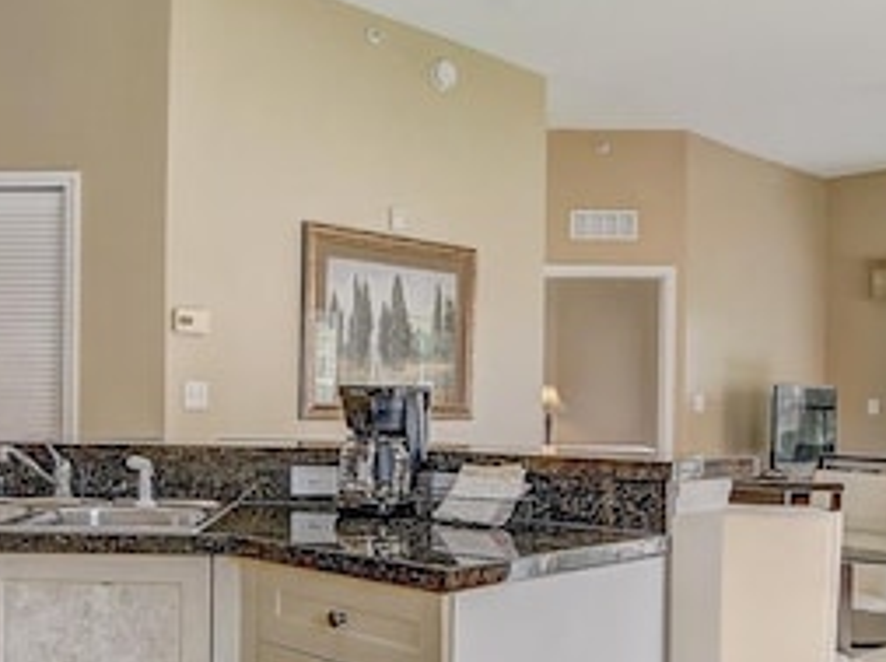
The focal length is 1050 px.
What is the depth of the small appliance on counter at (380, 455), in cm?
232.8
